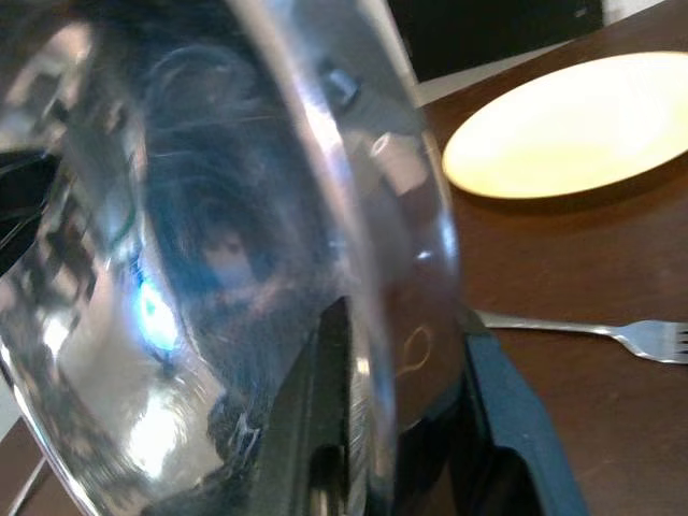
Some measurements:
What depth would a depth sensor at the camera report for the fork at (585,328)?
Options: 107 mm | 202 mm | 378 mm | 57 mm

202 mm

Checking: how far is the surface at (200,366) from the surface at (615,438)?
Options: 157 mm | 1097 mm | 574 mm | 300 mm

157 mm

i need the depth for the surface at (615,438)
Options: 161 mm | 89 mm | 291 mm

161 mm

